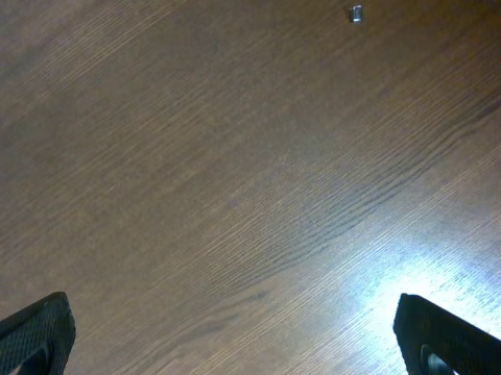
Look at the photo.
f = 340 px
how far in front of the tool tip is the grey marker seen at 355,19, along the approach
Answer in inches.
I'd say 12.1 inches.
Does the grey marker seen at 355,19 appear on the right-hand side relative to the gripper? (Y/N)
Y
